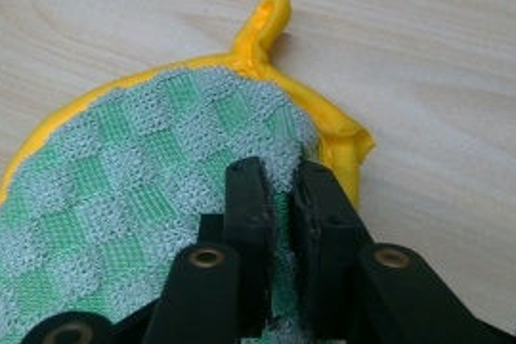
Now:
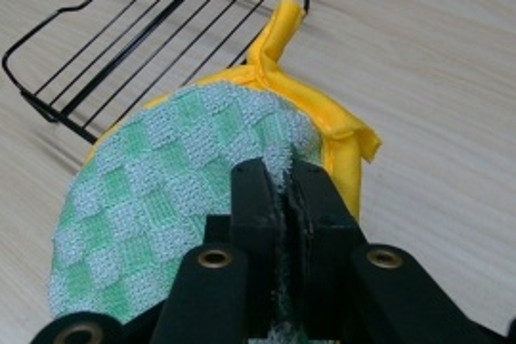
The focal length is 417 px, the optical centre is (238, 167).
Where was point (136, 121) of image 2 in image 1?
moved
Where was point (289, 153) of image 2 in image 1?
moved
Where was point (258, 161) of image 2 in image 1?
moved
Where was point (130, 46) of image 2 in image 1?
out of view
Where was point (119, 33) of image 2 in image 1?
out of view
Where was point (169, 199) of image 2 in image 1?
moved
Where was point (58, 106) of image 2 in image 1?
out of view
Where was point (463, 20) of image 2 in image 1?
out of view
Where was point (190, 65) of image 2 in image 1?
out of view
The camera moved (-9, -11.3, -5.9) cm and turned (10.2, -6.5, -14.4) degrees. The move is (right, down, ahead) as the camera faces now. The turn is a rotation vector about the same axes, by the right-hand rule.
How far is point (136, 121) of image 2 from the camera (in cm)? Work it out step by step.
Same point in image 1: it moved, so can't triangulate
Depth by eye ≈ 14.4 cm
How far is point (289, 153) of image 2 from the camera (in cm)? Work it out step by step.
Same point in image 1: it moved, so can't triangulate
Depth by eye ≈ 11.6 cm
